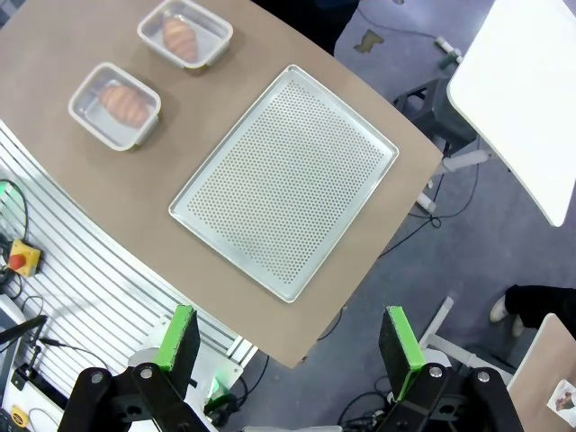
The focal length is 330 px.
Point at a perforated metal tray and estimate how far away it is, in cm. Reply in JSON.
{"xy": [274, 197], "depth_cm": 64.3}
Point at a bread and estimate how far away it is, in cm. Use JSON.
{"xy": [181, 42], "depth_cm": 59.3}
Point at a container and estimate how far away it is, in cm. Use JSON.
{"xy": [119, 135], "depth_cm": 59.3}
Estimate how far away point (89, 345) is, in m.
0.696
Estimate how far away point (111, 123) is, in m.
0.592
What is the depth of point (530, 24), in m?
0.808
